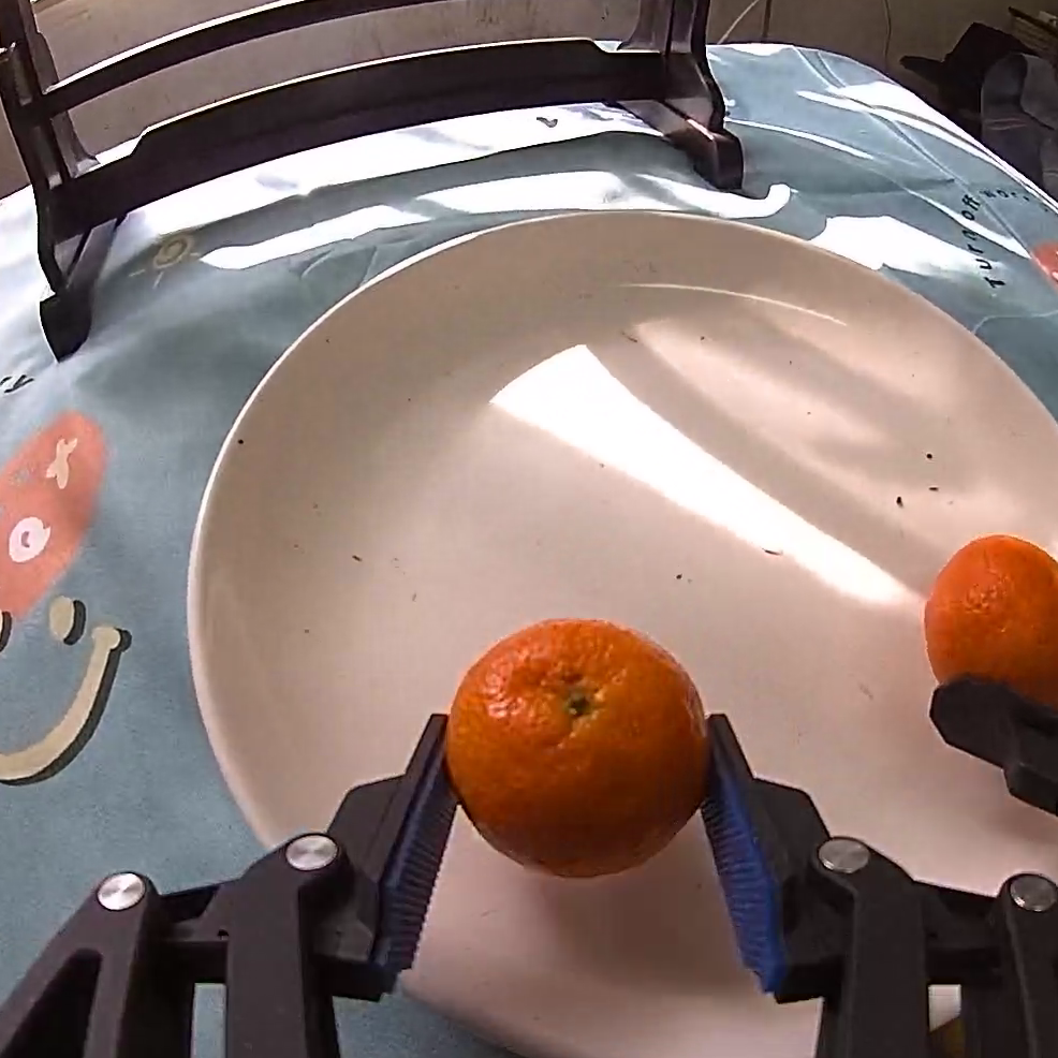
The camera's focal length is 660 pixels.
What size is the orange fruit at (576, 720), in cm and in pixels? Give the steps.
Physical size ~ 4.4 cm
Edges: (576, 619), (576, 877)
Size in pixels = 877 - 619 = 258 px
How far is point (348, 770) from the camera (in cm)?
12.7
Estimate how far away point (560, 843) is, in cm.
9.5
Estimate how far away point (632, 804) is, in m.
0.096
